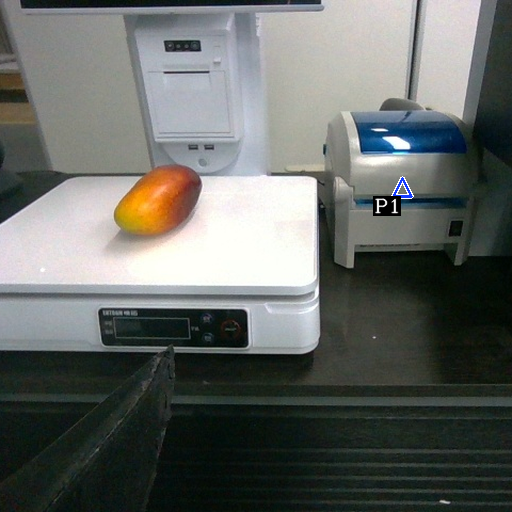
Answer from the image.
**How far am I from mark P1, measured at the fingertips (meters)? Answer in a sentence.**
The gap is 0.425 m.

